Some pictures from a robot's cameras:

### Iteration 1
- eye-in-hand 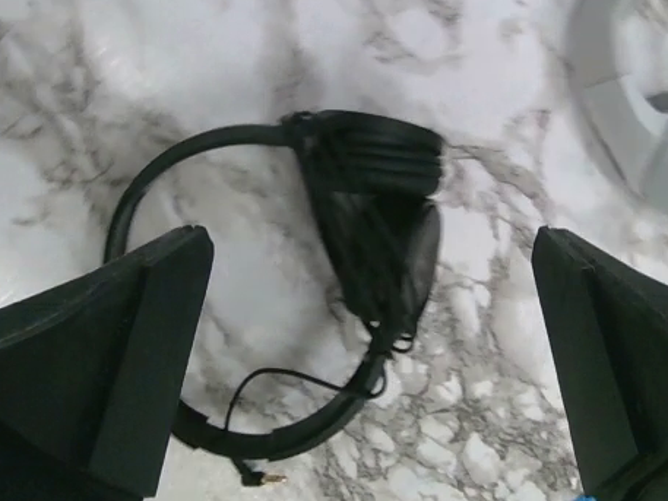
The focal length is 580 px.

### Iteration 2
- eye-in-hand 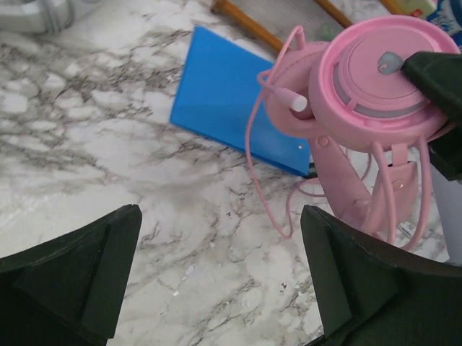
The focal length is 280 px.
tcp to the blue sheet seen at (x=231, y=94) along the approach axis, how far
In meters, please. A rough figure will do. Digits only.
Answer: 0.27
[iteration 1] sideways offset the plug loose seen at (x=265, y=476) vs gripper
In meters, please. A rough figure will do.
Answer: left 0.07
